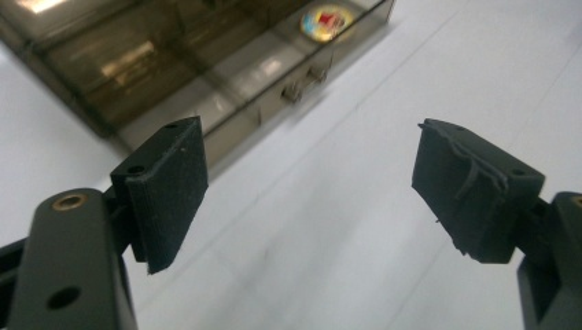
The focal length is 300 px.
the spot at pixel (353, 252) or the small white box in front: not in this picture
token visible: yes
